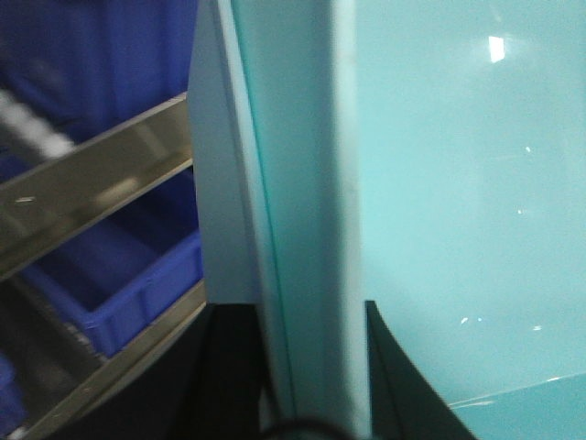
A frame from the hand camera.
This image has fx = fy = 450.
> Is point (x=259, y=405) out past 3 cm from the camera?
Yep.
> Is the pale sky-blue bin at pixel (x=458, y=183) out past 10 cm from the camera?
Yep.
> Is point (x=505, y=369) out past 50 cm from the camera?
Nope.
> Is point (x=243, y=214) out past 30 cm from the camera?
Nope.
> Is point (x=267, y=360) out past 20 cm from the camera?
Nope.
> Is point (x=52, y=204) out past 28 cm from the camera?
Yep.
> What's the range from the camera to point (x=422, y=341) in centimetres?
Approx. 20.5 cm.
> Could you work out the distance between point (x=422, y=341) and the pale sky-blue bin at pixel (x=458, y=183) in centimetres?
Approx. 7.5 cm.
